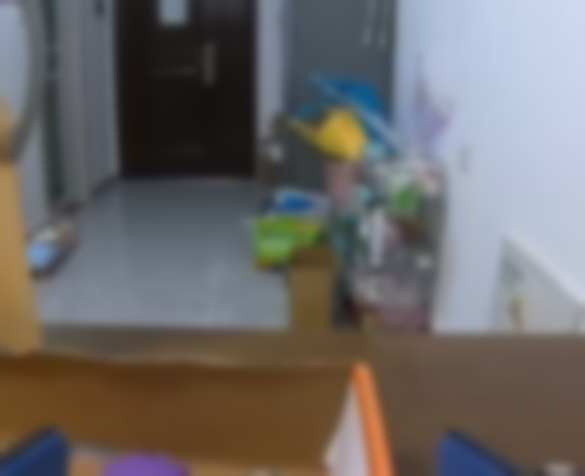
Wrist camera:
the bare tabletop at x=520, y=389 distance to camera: 1.3 feet
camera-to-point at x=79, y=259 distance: 9.5 feet
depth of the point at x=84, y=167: 12.3 feet
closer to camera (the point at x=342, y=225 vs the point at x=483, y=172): the point at x=483, y=172
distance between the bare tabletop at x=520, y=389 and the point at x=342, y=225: 6.6 feet
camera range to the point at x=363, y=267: 6.7 feet
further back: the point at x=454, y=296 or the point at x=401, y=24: the point at x=401, y=24
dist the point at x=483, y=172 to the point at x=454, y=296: 1.4 feet
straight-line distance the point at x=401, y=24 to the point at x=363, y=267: 4.1 feet
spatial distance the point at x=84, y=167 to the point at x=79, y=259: 3.5 feet
